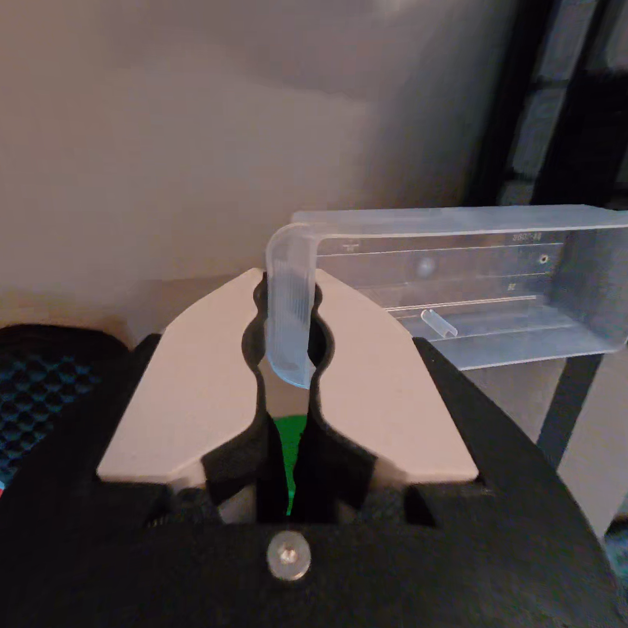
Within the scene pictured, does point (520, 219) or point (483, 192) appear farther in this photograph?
point (483, 192)

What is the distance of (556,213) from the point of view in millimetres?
162

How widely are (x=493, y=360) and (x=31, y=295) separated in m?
0.328

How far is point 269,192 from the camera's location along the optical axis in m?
0.290

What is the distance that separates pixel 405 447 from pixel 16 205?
314 millimetres

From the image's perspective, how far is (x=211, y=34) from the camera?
0.236 metres

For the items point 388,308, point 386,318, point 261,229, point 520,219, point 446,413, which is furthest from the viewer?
point 261,229

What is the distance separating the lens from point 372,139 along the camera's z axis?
0.951 feet

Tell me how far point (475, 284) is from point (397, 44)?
19.5cm

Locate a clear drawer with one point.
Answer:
[493, 287]

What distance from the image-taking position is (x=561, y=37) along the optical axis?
0.782ft

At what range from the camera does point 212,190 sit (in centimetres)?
28.0

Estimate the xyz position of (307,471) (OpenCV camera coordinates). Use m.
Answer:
(-0.006, 0.139, 0.341)

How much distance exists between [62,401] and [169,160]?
0.735 feet

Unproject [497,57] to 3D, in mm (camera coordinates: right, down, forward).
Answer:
(138, -195, 283)

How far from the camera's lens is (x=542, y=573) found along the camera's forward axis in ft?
0.183

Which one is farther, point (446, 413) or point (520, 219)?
point (520, 219)

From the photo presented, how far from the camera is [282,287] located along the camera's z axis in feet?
0.391
